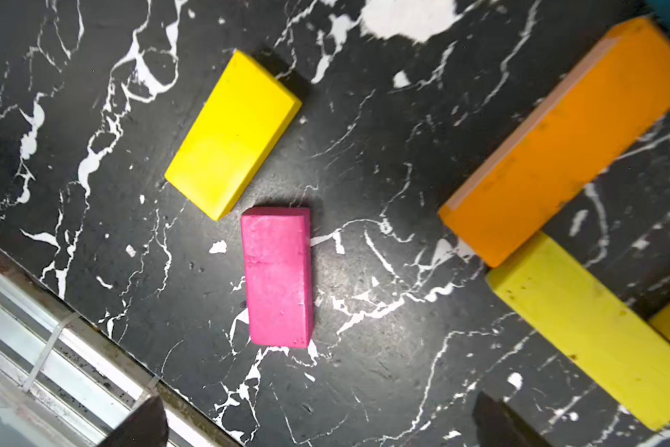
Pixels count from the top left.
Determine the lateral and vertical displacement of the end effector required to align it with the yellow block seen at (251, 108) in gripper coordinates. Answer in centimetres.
Left 3.1 cm, up 6.2 cm.
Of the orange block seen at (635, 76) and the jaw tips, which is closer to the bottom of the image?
The jaw tips.
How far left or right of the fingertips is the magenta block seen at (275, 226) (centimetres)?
Left 2.3 cm.
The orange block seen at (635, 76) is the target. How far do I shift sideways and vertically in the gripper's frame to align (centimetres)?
Right 10.4 cm, up 7.5 cm.
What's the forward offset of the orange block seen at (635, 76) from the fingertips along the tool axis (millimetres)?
62 mm.
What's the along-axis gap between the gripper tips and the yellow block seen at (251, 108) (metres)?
0.079 m.
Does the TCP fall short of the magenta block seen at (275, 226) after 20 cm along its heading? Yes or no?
No.
